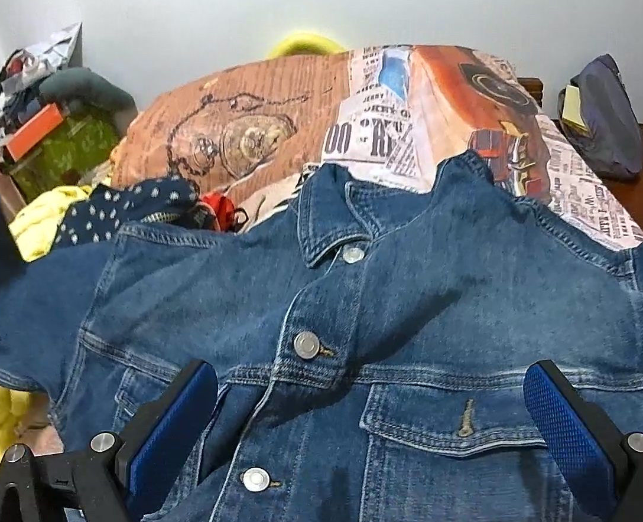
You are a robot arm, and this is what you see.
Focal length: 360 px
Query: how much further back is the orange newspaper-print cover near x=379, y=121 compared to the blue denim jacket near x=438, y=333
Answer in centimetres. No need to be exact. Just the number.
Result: 22
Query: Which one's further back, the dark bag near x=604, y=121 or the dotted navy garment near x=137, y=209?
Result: dark bag
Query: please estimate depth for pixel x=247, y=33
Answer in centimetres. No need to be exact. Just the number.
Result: 120
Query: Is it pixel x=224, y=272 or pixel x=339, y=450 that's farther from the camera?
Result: pixel x=224, y=272
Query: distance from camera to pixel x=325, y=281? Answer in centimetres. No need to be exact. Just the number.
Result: 24
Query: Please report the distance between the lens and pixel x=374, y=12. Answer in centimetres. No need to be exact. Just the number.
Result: 109
